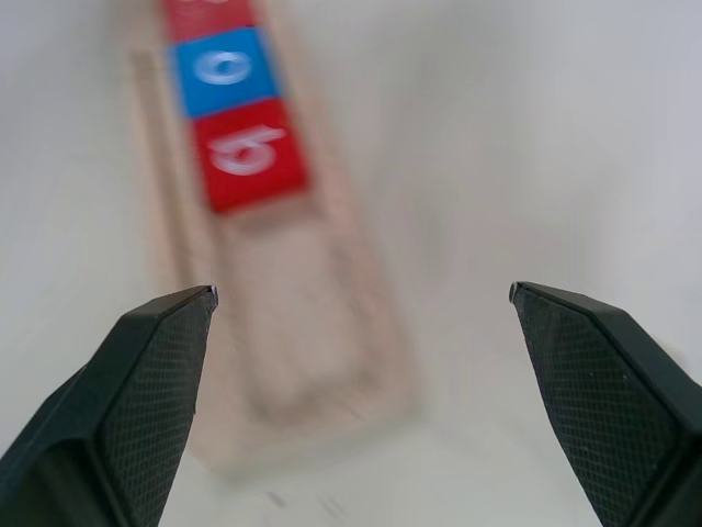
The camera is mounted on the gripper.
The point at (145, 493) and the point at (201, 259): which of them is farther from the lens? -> The point at (201, 259)
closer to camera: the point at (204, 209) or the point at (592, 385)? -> The point at (592, 385)
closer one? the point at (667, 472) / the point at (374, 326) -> The point at (667, 472)
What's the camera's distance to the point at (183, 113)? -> ~14.9 centimeters
